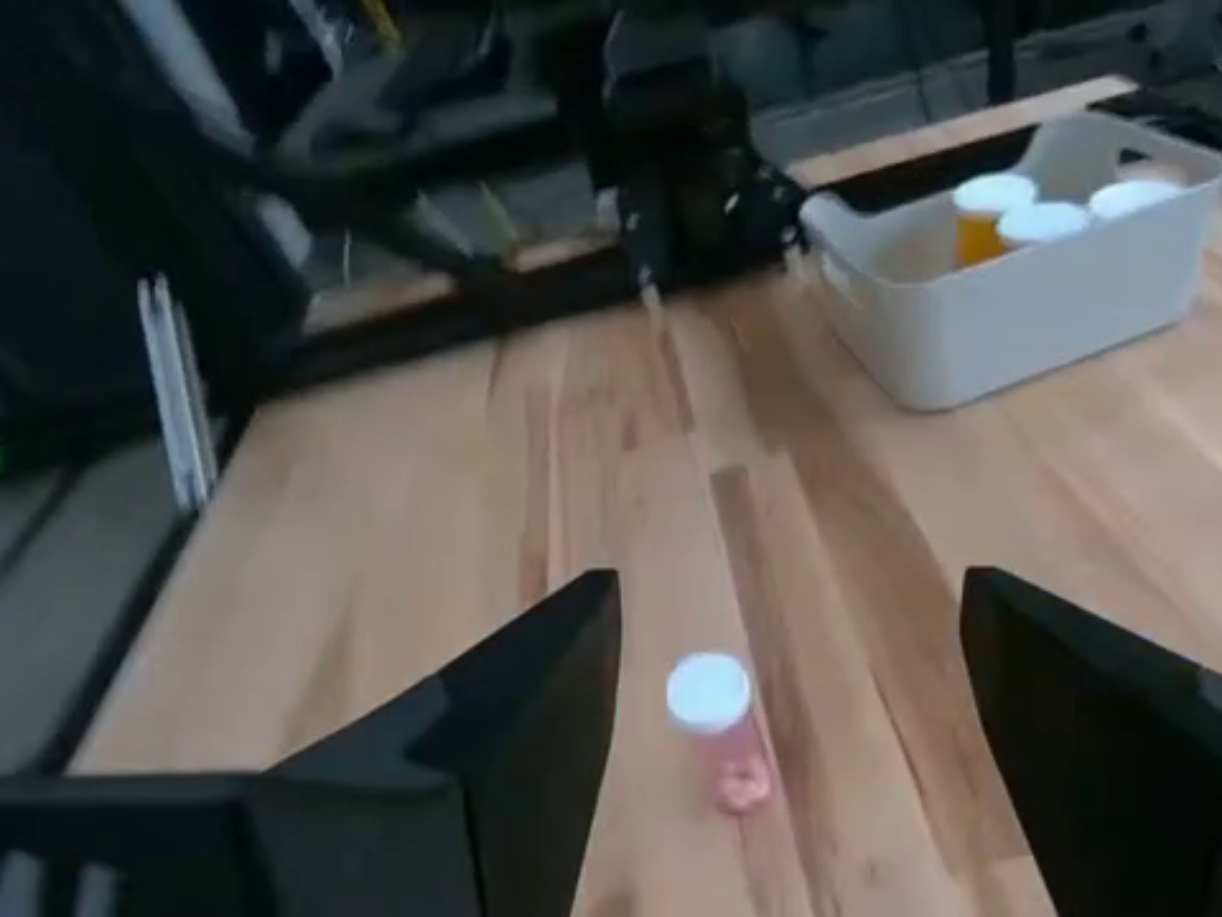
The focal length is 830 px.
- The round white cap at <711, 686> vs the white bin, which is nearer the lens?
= round white cap
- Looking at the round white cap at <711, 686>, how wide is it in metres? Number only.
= 0.026
